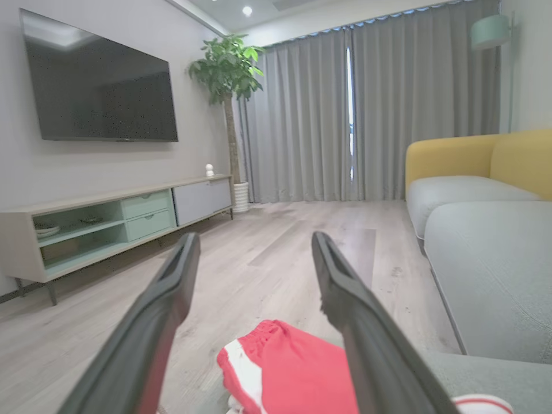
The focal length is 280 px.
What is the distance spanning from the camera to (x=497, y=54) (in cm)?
300.0

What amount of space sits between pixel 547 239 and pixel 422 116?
9.481 feet

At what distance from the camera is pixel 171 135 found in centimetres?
255.1

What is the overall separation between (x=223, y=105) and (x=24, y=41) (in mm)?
2246

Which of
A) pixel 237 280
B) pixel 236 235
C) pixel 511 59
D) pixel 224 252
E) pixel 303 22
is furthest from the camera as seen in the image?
pixel 303 22

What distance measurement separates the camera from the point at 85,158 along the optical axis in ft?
6.151

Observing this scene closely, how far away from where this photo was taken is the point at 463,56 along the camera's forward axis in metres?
3.091

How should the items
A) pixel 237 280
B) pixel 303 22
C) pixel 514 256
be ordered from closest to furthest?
pixel 514 256 < pixel 237 280 < pixel 303 22

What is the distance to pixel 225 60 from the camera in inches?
114.43

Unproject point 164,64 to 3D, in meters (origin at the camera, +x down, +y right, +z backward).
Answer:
(-1.276, -1.001, -2.475)

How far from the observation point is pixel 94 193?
1.922 m

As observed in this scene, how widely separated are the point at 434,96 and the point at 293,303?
3056mm

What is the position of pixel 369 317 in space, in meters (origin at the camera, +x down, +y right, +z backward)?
(0.028, 0.023, -0.071)

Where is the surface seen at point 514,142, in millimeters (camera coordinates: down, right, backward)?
(-436, 1610, -1986)

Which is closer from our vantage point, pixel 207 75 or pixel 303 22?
pixel 207 75

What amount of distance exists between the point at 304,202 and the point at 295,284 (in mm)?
2475

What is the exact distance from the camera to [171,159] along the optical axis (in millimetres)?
2678

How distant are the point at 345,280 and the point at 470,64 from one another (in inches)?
154.25

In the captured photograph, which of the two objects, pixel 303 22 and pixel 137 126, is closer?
pixel 137 126

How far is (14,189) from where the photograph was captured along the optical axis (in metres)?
1.470

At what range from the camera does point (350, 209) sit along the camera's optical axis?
10.433ft

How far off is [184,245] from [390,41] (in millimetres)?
3909

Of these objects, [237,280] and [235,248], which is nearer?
[237,280]
